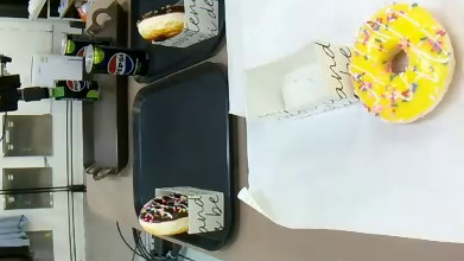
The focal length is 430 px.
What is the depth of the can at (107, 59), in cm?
79.4
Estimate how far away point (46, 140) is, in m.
3.892
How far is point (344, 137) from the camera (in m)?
0.386
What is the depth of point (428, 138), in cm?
30.7
